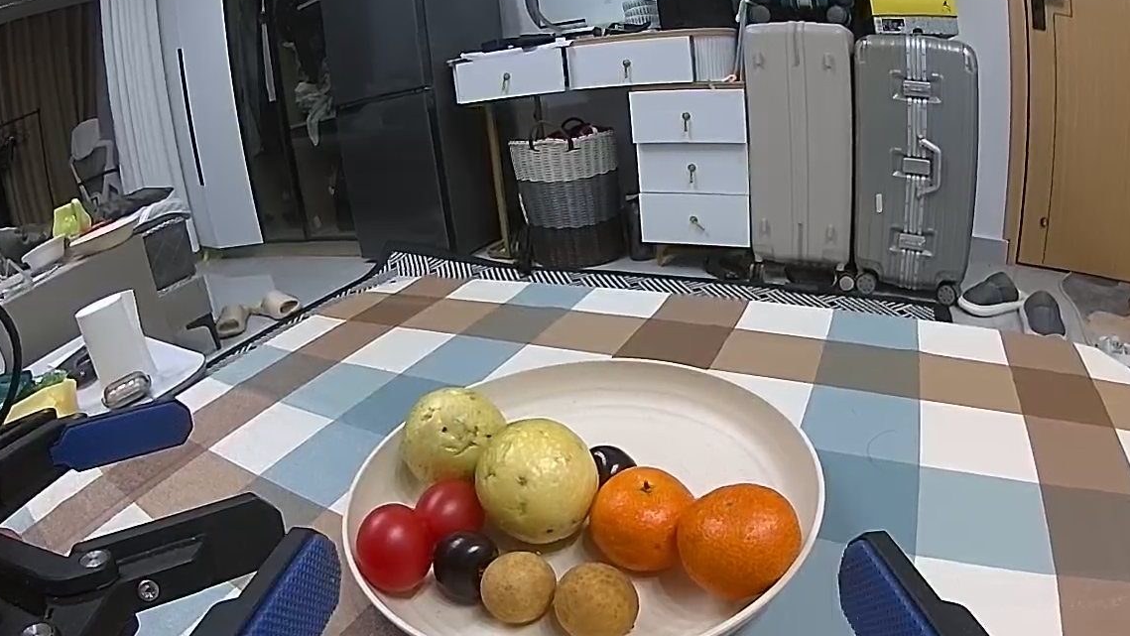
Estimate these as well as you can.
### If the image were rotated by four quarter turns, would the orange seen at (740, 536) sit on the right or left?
right

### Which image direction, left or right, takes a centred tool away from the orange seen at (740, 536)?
left

